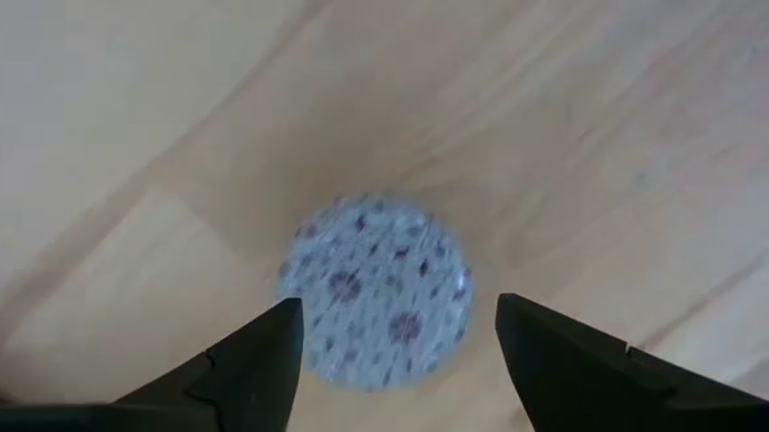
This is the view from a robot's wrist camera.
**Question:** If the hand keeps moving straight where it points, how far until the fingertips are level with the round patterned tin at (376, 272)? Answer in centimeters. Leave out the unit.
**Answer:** 1.9

